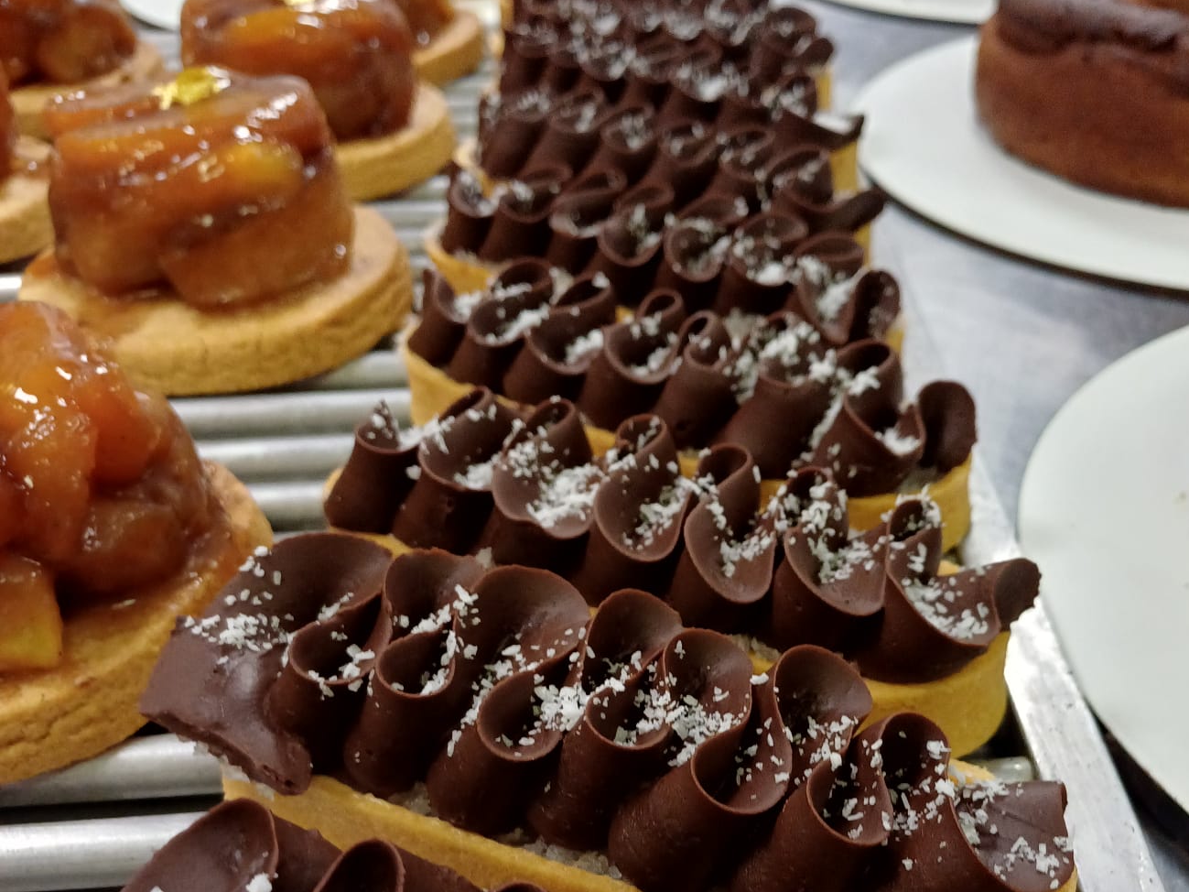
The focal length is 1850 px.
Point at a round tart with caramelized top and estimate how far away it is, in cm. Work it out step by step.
Pixel: (214, 233)
Endpoints: (53, 153), (394, 329)
Span in the image = sqrt((394 - 53)^2 + (329 - 153)^2) = 384 px
Real span ≈ 8.0 cm
Depth = focal length * real span / span in the image = 1850 * 8.0 / 384 = 38.5 cm
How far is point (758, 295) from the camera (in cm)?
36.1
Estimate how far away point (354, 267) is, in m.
0.406
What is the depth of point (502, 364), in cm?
35.3
